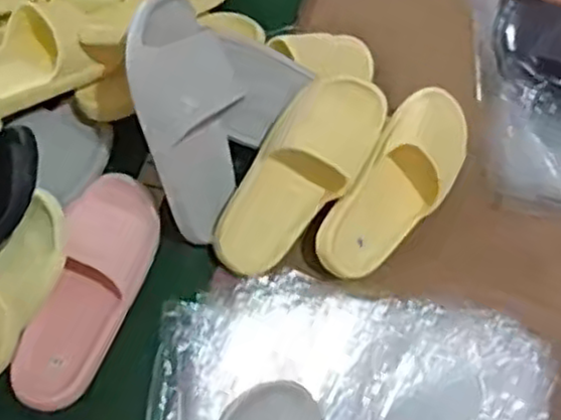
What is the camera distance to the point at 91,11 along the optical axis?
82.9 cm

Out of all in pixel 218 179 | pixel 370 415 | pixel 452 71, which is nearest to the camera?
pixel 370 415

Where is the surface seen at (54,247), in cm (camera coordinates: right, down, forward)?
(-21.4, 3.5, 67.8)

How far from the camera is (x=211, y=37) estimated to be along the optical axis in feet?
2.388

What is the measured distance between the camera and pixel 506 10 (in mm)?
876

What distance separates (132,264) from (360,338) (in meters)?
0.247

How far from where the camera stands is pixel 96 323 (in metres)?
0.714

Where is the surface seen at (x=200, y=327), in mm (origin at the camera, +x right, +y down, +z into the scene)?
(-78, 115, 696)

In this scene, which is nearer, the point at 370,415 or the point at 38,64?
the point at 370,415

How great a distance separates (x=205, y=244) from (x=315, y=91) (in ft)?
0.671

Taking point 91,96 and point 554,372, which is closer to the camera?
point 554,372

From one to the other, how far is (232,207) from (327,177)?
106 millimetres

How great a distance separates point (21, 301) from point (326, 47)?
441 millimetres

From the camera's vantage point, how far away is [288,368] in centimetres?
68.8

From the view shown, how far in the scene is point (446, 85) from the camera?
87.0 cm

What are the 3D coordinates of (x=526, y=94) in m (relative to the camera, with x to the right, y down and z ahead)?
(0.278, -0.131, 0.805)

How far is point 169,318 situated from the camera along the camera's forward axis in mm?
711

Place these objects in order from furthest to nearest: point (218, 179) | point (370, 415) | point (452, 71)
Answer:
point (452, 71)
point (218, 179)
point (370, 415)

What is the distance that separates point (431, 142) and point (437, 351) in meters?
0.226

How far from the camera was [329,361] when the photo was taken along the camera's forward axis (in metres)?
0.693

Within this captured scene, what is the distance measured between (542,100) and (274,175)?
32.5cm

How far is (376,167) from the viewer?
0.751 m
